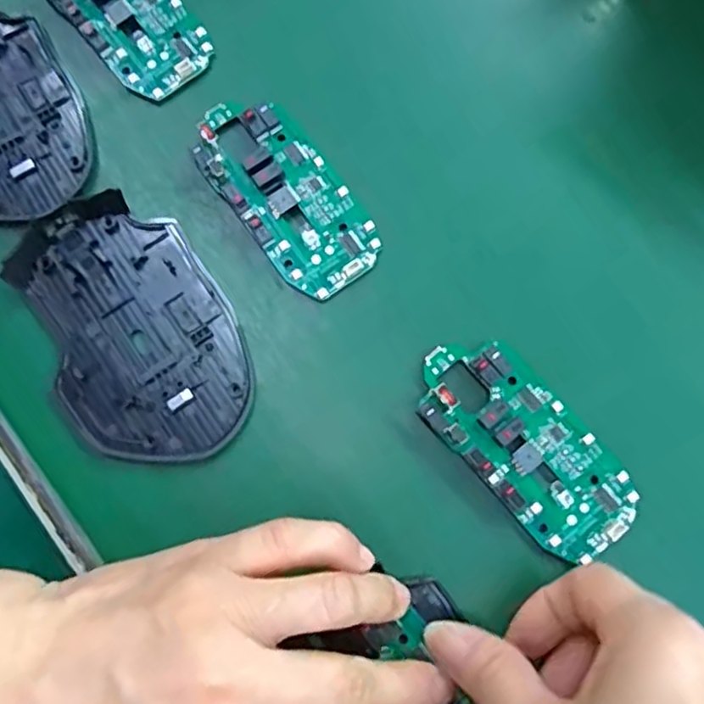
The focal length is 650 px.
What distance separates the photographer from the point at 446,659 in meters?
0.226

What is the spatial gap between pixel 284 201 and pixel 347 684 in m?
0.187

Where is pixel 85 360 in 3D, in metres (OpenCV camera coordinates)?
(-0.109, 0.003, 0.268)

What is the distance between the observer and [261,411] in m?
0.266

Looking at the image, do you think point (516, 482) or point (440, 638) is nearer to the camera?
point (440, 638)

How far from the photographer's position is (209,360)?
26.8 centimetres

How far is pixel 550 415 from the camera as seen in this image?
0.858ft

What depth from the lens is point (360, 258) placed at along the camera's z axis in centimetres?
27.6

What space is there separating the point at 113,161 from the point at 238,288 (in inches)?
3.23

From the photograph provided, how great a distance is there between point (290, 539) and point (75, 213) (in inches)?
6.56

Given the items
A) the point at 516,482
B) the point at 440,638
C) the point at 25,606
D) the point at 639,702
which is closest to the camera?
the point at 639,702

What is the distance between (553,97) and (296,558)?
0.356 m

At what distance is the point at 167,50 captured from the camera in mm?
296

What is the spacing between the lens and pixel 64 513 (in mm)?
260

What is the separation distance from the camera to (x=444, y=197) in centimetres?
47.3

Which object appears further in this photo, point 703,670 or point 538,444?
point 538,444

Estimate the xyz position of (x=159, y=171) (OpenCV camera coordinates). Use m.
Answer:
(-0.084, -0.079, 0.287)

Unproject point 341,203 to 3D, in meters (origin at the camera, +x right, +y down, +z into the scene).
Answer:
(-0.005, -0.064, 0.282)

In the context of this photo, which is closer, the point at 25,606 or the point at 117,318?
the point at 25,606

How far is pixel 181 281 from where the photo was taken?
0.276 m

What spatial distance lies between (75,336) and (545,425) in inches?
7.68

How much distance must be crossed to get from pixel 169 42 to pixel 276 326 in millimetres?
141

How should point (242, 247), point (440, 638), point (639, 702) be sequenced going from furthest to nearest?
point (242, 247), point (440, 638), point (639, 702)
